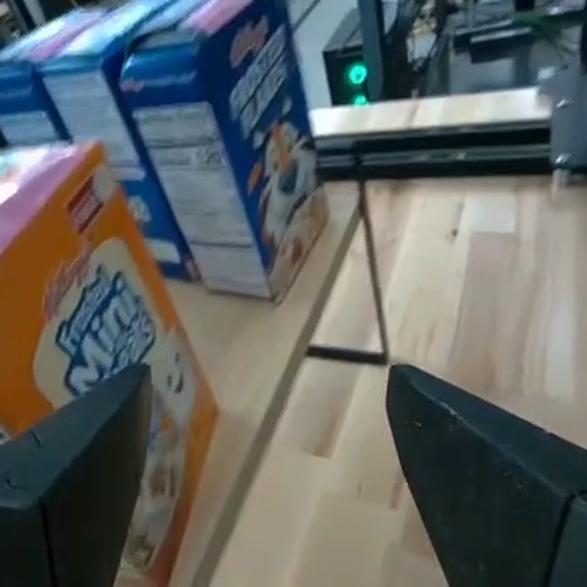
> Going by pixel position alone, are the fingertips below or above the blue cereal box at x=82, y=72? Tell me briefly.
The fingertips appear below the blue cereal box at x=82, y=72 in the picture.
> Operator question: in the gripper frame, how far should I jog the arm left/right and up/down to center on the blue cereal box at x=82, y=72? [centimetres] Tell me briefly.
Move 6.9 cm to the left and 6.8 cm up.
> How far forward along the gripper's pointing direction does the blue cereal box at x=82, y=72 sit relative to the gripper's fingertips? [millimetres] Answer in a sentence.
The remaining forward travel before the fingers are even with the blue cereal box at x=82, y=72 is 131 mm.
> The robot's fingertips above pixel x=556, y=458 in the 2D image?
Yes.
